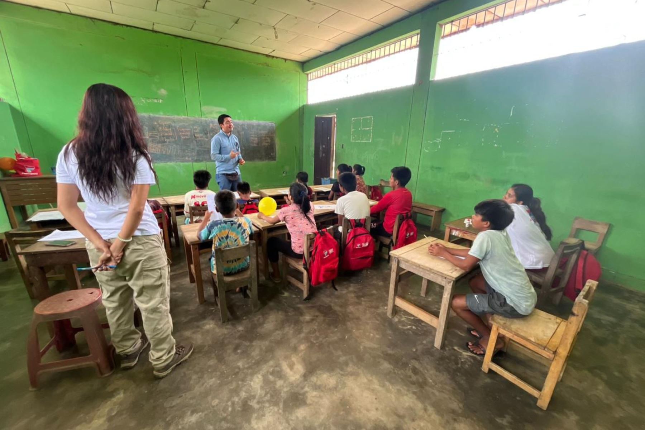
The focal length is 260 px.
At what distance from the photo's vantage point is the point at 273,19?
4512 millimetres

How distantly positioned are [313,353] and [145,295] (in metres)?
1.15

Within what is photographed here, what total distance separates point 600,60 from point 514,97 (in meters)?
0.78

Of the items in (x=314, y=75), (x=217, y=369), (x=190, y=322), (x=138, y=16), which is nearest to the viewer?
(x=217, y=369)

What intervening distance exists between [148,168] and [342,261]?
1.97m

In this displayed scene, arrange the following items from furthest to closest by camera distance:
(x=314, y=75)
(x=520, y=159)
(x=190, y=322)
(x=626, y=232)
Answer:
(x=314, y=75)
(x=520, y=159)
(x=626, y=232)
(x=190, y=322)

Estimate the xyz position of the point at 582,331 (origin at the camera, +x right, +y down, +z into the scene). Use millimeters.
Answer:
(2118, 953, 2092)

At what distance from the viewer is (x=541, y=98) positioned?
3.16 metres

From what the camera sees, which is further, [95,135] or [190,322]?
[190,322]

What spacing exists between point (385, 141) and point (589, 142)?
9.56 ft

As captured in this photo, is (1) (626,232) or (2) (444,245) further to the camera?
(1) (626,232)

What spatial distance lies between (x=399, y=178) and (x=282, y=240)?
1.59 m

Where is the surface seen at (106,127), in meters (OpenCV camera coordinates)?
(-1.03, -0.42, 1.23)

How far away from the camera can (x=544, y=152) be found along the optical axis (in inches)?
126

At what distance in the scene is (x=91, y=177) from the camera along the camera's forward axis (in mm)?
1231

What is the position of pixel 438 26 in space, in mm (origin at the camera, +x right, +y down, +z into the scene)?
(1825, -2965, 4043)

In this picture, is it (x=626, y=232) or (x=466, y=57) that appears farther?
(x=466, y=57)

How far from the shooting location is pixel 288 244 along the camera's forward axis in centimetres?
259

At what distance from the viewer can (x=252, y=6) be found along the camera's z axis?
4113 millimetres

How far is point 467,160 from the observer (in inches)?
156

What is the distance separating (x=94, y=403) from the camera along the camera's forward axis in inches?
57.0

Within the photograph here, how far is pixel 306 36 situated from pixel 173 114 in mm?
3259

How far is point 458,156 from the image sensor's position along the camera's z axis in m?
4.06
